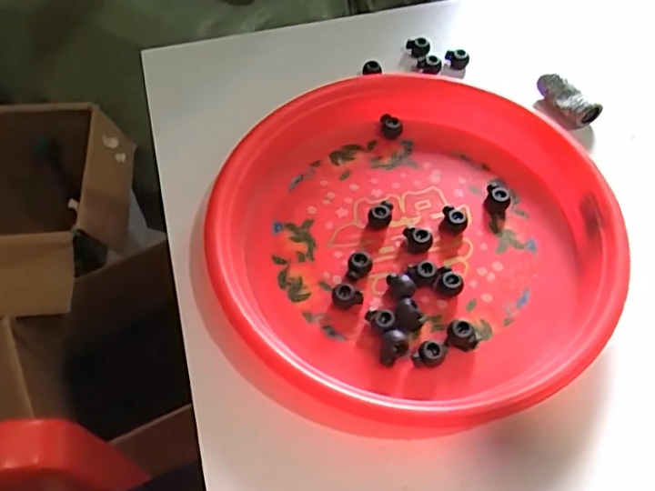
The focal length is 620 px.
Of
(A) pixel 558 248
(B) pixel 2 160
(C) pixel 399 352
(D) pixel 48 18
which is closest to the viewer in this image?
(C) pixel 399 352

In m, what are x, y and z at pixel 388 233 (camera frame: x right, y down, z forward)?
(0.041, -0.008, 0.413)

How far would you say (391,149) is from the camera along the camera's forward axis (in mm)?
457

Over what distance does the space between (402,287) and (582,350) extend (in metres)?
0.11

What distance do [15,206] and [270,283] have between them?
0.65 meters

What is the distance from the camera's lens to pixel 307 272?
399mm

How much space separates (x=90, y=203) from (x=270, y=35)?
1.033 feet

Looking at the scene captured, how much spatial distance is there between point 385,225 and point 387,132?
0.09 m

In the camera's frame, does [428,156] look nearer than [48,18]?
Yes

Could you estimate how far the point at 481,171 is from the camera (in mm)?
449

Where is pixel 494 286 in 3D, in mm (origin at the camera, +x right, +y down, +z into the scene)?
(105, 26, 392)

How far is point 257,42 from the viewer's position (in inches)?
20.77

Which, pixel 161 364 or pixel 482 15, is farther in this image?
pixel 161 364

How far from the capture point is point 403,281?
381 millimetres

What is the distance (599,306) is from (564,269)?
46mm

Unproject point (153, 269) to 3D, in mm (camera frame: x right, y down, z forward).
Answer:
(-203, 28, 726)

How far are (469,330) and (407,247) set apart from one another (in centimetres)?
7.1

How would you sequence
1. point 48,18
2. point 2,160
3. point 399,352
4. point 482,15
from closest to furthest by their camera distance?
point 399,352
point 482,15
point 48,18
point 2,160

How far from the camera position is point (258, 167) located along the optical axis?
0.43m

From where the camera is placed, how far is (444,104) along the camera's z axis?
44.4cm

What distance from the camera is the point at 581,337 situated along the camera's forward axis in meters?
0.35

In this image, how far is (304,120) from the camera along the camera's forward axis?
0.45 m
